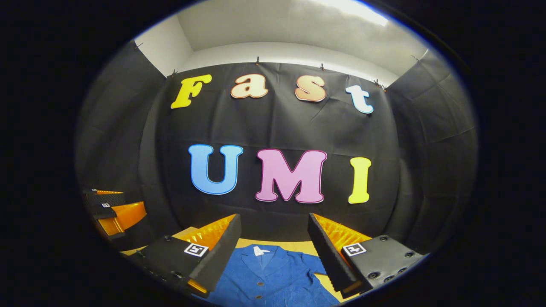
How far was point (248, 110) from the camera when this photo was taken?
755 millimetres

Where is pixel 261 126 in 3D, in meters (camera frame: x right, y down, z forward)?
(-0.069, -0.190, 0.745)

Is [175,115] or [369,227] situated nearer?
[369,227]

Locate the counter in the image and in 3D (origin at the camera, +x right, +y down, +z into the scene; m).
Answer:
(294, 245), at (0.120, 0.576, 0.626)

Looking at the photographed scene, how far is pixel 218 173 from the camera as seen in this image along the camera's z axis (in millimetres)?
708

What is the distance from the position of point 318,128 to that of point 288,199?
0.479 meters

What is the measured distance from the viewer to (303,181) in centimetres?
68.5

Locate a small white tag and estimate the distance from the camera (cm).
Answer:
[258,250], 54.1 cm

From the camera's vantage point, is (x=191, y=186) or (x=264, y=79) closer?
(x=191, y=186)

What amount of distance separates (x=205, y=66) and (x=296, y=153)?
45.34 inches

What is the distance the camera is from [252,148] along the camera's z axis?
731 mm

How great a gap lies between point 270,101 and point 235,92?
24.7 centimetres

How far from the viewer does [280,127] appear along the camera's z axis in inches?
29.01

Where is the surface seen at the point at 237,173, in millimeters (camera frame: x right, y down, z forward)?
(-196, 101, 717)

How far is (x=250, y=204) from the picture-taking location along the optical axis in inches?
27.60

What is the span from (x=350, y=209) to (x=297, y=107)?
0.759 metres

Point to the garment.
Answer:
(273,277)

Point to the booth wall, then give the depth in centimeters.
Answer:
(273, 123), 74.1 centimeters

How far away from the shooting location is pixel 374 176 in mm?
678

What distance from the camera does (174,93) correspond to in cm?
77.1
